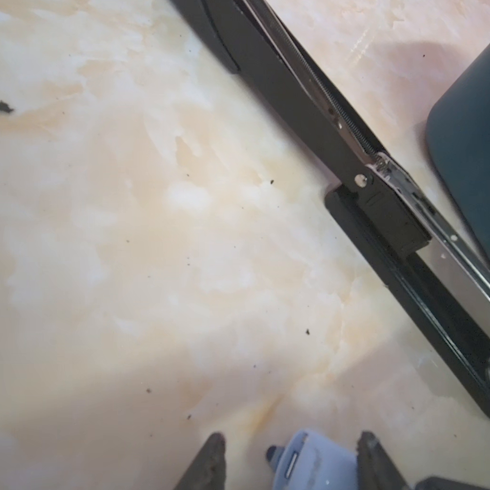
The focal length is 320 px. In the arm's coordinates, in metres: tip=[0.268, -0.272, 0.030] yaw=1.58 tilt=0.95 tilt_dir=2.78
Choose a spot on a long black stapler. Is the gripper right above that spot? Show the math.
Long black stapler: at (397, 222)
Spot straight below the gripper: (254, 446)
Offset right in the image ≈ 0.059 m
Offset up in the image ≈ 0.088 m
Image right, in the arm's axes = (cos(yaw), sin(yaw)) = (cos(1.58), sin(1.58)) = (-0.009, 1.000)
Image up, in the arm's axes = (-sin(yaw), cos(yaw)) = (-1.000, -0.009)
Move = offset right * image right + offset up * image up = 0.059 * (-0.009, 1.000) + 0.088 * (-1.000, -0.009) = (-0.089, 0.058) m
Target = tip + move = (0.268, -0.272) + (-0.089, 0.058) = (0.179, -0.214) m
Distance to move = sqrt((-0.089)^2 + 0.058^2) = 0.106 m
Lined up (within 0.02 m)? 0.106 >= 0.02, so no
